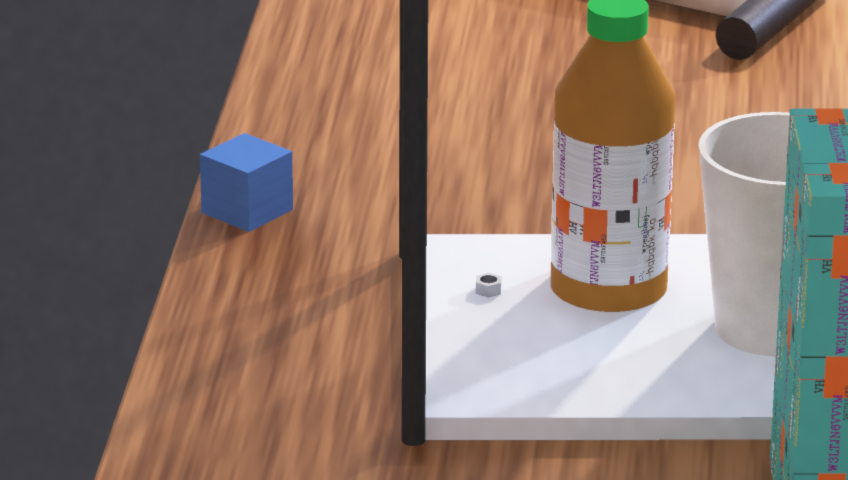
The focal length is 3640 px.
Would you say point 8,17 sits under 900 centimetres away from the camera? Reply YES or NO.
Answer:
YES.
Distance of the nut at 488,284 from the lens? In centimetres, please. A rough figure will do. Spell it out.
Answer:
One hundred eighty-four centimetres.
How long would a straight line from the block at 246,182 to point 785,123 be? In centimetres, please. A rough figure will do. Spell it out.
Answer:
Thirty centimetres.
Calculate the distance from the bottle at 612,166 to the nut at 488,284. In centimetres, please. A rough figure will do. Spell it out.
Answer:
Ten centimetres.
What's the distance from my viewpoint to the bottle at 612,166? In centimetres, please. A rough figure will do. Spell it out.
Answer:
One hundred eighty centimetres.
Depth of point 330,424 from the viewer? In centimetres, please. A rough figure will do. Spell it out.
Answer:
One hundred seventy-six centimetres.
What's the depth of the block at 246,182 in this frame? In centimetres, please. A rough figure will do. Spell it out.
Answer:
One hundred ninety-two centimetres.
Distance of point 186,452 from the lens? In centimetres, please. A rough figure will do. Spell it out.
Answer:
One hundred seventy-three centimetres.
